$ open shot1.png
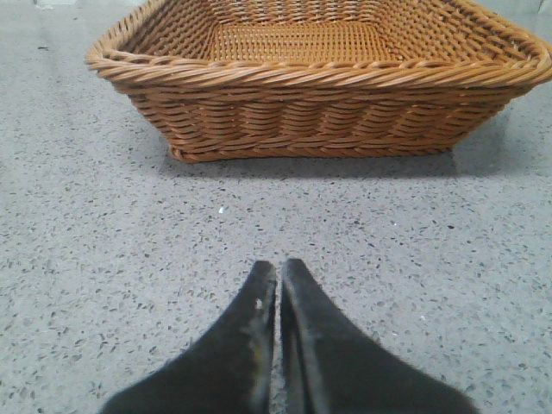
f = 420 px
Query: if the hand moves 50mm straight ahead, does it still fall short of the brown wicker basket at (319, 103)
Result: yes
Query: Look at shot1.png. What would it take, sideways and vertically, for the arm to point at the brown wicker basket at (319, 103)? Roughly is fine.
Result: right: 24mm, up: 37mm
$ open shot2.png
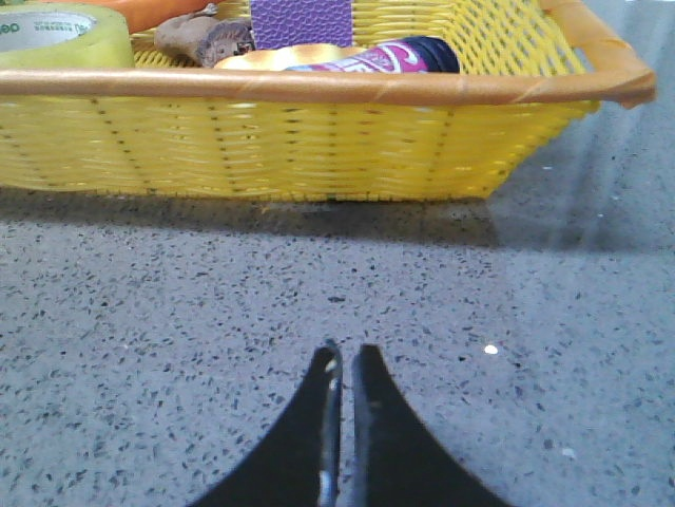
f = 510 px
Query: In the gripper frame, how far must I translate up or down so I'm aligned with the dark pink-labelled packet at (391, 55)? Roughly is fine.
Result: up: 68mm
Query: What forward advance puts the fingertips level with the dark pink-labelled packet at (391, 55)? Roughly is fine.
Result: 148mm
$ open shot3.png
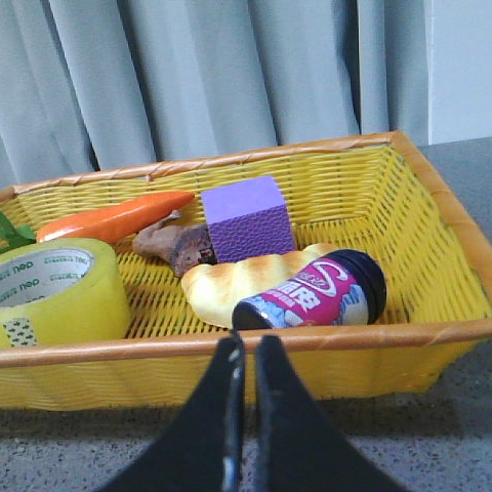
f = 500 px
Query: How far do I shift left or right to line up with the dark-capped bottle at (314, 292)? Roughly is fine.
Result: right: 39mm
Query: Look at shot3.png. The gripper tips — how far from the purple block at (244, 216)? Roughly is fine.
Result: 243mm
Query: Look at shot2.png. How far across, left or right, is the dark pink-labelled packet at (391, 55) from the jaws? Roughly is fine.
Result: right: 24mm
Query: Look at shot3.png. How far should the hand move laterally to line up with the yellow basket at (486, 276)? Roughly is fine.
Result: right: 108mm
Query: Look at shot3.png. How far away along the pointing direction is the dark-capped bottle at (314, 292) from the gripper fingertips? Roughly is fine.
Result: 142mm
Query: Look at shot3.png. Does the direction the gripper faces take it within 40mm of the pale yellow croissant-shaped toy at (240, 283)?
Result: no
